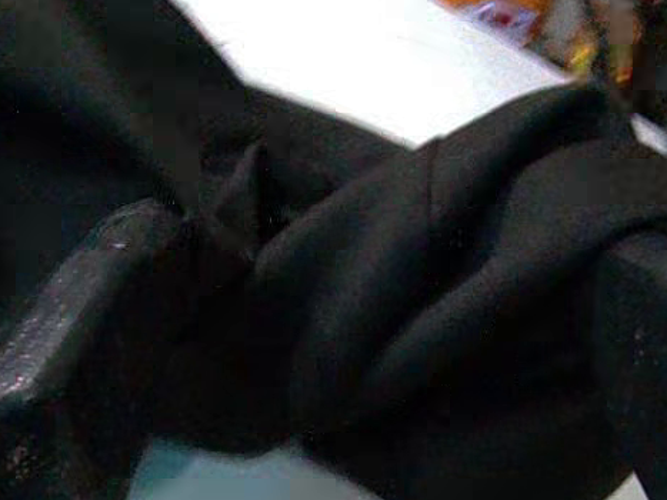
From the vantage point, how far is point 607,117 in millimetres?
107

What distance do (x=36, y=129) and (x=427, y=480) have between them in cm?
9.4

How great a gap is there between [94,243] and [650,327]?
0.076 m

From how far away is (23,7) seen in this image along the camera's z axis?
0.093m

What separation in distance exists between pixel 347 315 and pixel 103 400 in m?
0.046

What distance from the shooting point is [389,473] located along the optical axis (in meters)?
0.115

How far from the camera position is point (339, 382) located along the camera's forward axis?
10.6 cm

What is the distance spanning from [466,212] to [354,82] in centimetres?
33.5

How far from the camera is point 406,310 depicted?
4.11 inches

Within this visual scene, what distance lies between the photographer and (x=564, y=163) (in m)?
0.101

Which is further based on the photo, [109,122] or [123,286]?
[109,122]

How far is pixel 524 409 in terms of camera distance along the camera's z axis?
0.345ft

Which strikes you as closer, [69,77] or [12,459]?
[12,459]

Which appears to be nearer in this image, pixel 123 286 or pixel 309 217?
pixel 123 286

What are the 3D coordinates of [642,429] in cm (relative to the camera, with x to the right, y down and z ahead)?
(4.2, 2.5, 8.1)

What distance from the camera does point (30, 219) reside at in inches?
3.96

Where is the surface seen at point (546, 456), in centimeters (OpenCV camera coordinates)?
(3.8, 3.7, 10.7)
